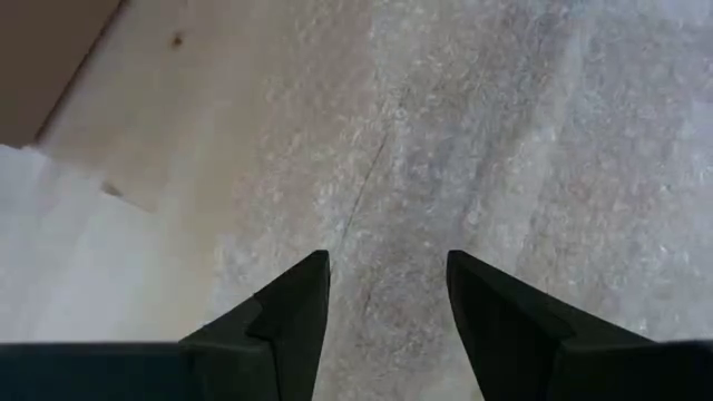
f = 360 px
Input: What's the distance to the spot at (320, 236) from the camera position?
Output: 7.1in
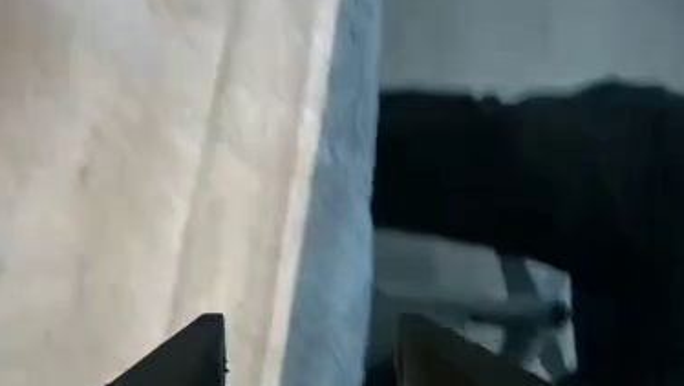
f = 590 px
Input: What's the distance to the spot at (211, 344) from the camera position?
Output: 3.4in
